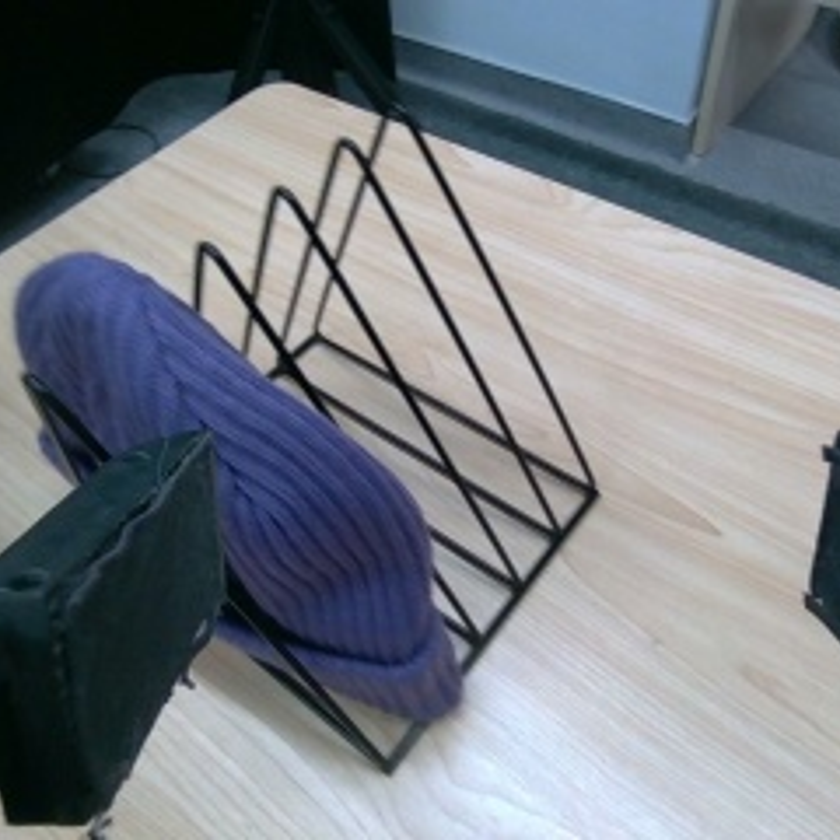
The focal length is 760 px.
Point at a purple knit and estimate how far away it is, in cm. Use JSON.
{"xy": [131, 358], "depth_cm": 20.3}
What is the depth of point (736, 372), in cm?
41.1
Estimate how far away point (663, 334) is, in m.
0.431
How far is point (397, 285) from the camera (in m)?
0.471
